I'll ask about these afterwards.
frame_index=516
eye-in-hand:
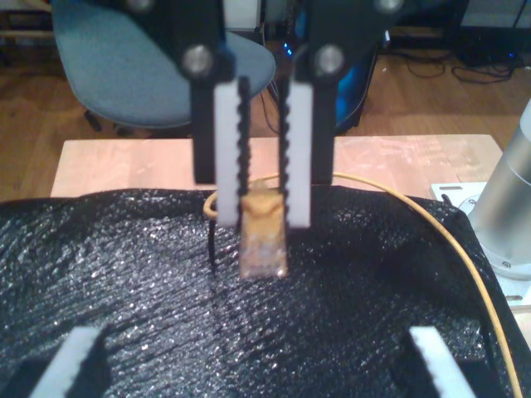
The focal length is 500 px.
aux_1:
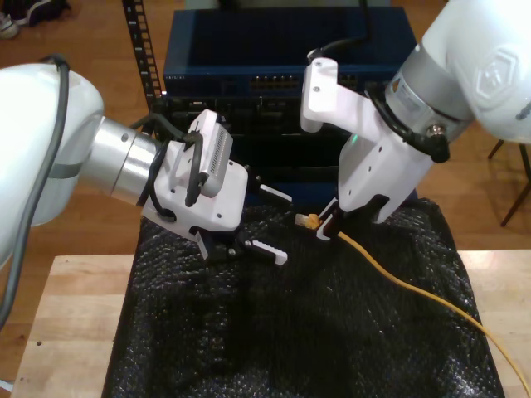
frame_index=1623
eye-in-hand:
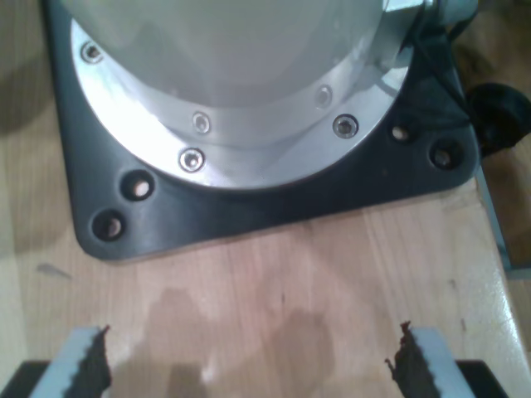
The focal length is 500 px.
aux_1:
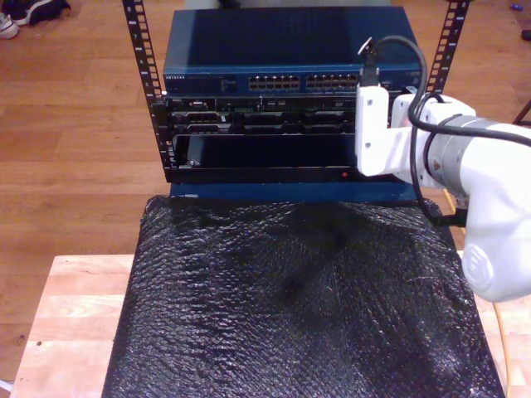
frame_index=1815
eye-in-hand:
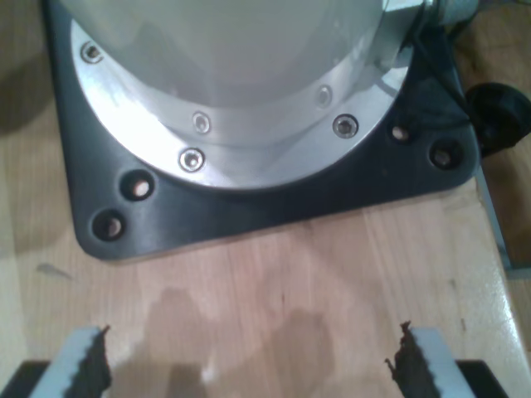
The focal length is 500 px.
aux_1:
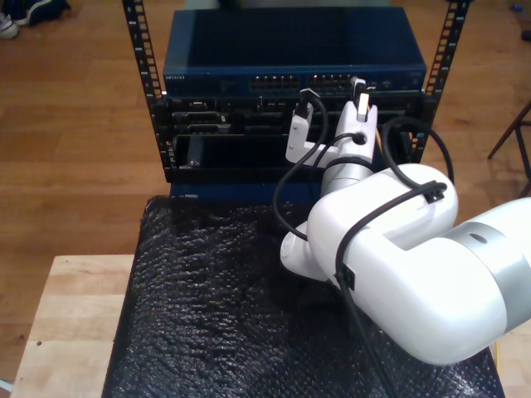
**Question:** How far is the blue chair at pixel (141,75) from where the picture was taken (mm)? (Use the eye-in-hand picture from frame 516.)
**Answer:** 1263 mm

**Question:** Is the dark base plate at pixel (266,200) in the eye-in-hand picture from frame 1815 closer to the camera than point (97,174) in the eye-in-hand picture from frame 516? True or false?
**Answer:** True

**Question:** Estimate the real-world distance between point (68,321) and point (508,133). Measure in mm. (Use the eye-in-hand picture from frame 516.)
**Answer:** 2106 mm

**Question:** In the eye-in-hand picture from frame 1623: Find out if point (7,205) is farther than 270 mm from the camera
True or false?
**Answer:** False

